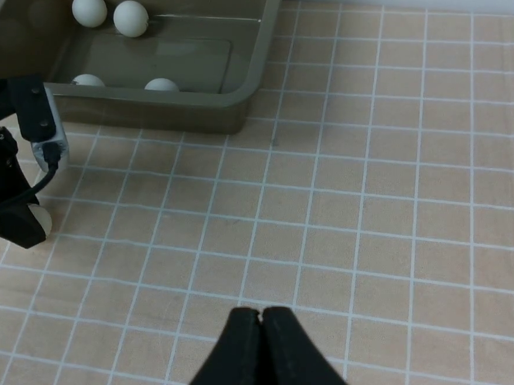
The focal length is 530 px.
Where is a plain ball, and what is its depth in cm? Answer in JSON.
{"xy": [131, 14], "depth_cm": 61.6}
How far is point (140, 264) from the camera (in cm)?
49.9
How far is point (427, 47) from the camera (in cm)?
57.4
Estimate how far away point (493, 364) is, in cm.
41.8
